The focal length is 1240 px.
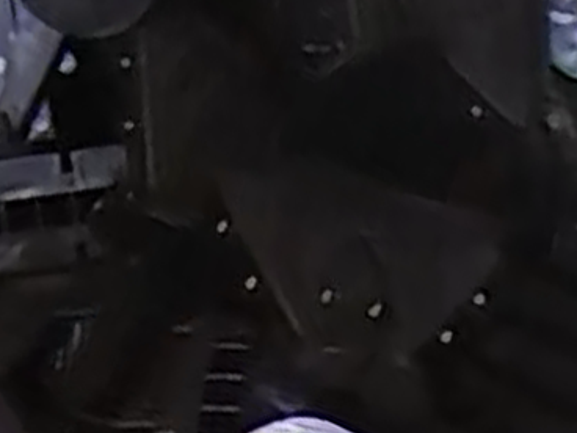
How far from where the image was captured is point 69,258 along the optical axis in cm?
99.6

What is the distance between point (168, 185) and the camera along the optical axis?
3.018ft

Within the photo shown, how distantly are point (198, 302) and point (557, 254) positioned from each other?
280 mm

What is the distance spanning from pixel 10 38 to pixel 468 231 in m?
0.391

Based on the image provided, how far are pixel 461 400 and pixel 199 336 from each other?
198mm

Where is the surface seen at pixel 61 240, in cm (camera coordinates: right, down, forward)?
(-18.1, 1.9, 99.1)

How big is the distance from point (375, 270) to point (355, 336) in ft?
0.354

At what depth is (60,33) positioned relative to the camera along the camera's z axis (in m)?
0.966

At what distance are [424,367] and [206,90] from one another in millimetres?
287

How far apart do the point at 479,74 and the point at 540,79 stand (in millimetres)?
59

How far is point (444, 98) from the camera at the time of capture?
100.2 centimetres

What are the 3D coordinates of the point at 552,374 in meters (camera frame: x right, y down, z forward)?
(0.189, 0.112, 0.882)

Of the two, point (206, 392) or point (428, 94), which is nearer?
point (206, 392)

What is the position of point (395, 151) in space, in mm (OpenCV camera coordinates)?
(85, -52, 978)

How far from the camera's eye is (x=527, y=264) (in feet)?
3.106

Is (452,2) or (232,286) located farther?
(452,2)

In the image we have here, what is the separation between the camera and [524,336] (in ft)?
2.939

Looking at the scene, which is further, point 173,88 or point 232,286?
point 173,88

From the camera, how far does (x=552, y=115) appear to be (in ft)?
3.350

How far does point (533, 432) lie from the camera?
841 millimetres

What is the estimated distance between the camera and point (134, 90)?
952 millimetres
